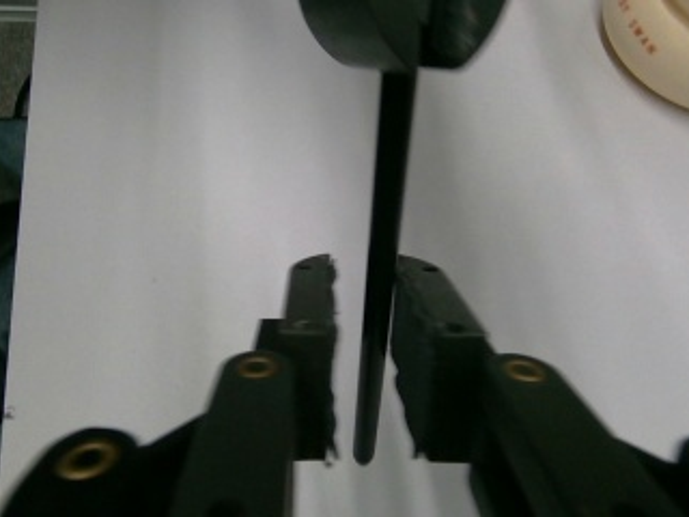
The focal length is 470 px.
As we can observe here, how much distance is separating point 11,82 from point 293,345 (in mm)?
812

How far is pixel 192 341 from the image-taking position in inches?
5.80

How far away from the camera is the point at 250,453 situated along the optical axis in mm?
54

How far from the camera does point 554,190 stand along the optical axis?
0.641ft

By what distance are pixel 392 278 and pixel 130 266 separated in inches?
3.97

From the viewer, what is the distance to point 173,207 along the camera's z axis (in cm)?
16.3

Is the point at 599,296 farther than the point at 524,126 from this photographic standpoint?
No

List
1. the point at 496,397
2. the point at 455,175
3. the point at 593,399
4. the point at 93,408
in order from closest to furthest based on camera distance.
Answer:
the point at 496,397 < the point at 93,408 < the point at 593,399 < the point at 455,175

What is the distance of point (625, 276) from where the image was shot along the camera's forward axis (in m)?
0.19

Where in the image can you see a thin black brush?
[388,194]

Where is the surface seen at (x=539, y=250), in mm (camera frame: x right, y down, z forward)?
(74, -3, 183)

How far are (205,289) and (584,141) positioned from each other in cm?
17.1

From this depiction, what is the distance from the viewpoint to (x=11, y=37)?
69.0 centimetres

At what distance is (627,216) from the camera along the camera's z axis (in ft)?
0.65

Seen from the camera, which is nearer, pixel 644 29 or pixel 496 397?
pixel 496 397

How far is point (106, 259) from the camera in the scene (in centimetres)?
15.2

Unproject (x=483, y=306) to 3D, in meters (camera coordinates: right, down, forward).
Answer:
(0.049, 0.017, 0.170)
